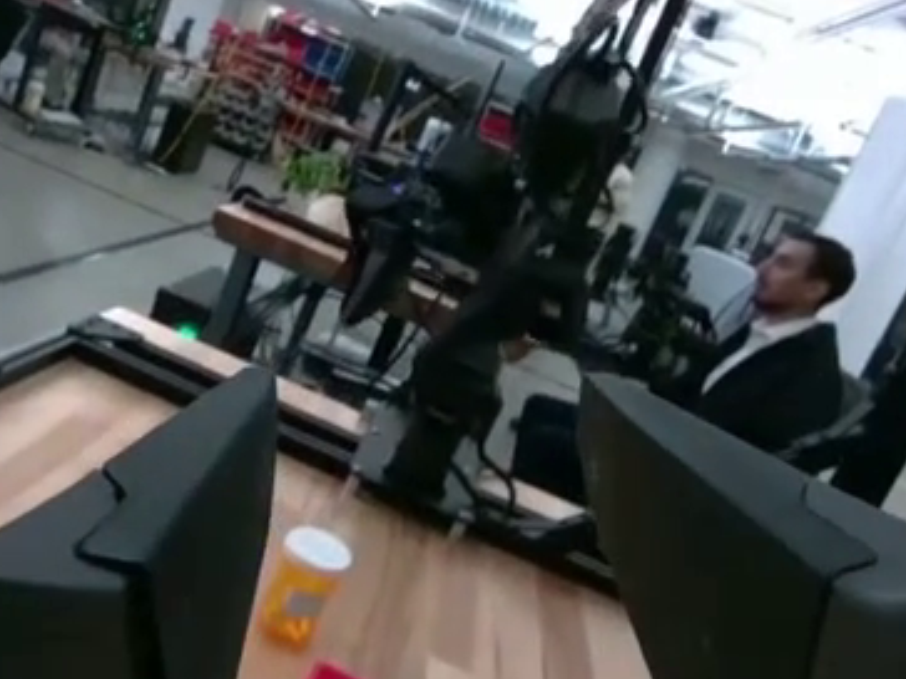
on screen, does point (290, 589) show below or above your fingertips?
below
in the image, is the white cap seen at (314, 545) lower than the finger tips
yes
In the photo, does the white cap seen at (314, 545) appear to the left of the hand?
yes
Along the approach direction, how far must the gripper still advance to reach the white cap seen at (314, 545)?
approximately 33.8 centimetres
